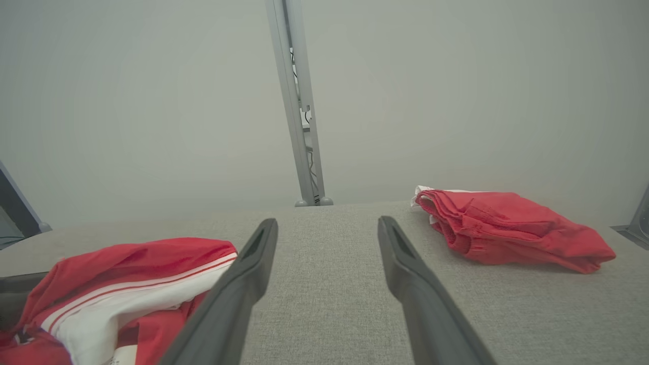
Question: Looking at this photo, what's the depth of pixel x=456, y=26? Measure in cm.
Answer: 54.2 centimetres from the camera.

Question: Figure out the depth difference between pixel x=64, y=136 and the closer pixel x=514, y=204
Measure in cm.
Answer: About 39.7 centimetres.

Question: Find the depth of pixel x=228, y=85. Measure in cm.
Answer: That's 62.6 centimetres.

Question: Quick one: depth of pixel x=557, y=190? Measure in cm.
Answer: 66.9 centimetres or so.

Question: Pixel x=453, y=282 — depth? Measure in cm.
Answer: Roughly 23.6 centimetres.

Question: Is pixel x=264, y=171 more distant from the camera than 40 centimetres? True or false?
Answer: true

Question: Now find how far pixel x=264, y=171 is from pixel x=514, y=204. Measure in cm.
Answer: roughly 57.9 centimetres

